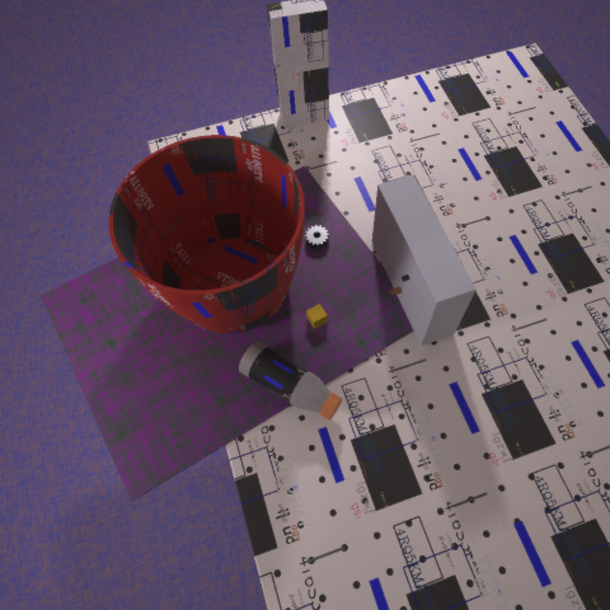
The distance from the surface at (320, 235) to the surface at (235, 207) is 12.2 cm.
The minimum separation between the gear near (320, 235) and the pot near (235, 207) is 3.7 cm.
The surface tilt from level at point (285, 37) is 90 degrees.
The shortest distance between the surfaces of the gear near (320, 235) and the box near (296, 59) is 20.7 cm.
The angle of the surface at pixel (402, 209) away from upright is 90 degrees.
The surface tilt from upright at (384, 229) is 0 degrees.
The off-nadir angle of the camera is 27 degrees.
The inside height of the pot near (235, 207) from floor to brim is 16.5 cm.
